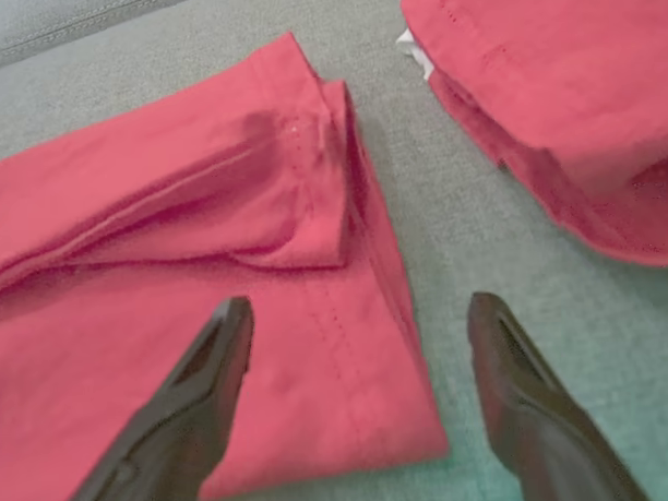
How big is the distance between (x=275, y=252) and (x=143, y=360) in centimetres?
4.3

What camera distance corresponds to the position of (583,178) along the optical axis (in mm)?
109

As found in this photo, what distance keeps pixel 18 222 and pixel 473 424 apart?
0.141 m

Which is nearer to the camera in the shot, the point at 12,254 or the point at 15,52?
the point at 12,254

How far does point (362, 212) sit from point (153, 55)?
0.172 meters

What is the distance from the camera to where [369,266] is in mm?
136

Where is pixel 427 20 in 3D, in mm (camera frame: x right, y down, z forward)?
(31, -77, 180)

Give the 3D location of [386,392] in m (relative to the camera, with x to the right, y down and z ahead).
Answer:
(0.012, 0.031, 0.116)

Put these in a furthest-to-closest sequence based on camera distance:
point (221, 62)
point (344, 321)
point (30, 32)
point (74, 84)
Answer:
1. point (30, 32)
2. point (74, 84)
3. point (221, 62)
4. point (344, 321)

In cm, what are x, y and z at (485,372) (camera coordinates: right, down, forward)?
(2.5, 2.0, 8.7)

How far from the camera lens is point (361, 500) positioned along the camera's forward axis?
0.109 m

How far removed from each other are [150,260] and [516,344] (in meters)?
0.105

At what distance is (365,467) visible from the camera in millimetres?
111

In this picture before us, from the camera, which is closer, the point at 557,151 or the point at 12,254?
the point at 557,151

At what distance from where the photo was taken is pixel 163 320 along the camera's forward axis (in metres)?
0.141

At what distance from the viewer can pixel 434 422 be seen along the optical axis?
11.1 centimetres

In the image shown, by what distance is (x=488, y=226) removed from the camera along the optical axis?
0.143m

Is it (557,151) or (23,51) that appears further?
(23,51)

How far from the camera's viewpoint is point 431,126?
0.173 meters

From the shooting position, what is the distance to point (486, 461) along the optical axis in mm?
108

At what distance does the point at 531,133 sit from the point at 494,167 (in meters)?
0.035

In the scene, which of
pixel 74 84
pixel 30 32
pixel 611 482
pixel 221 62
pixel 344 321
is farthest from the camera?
pixel 30 32

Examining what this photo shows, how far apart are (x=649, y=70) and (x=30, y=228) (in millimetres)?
165
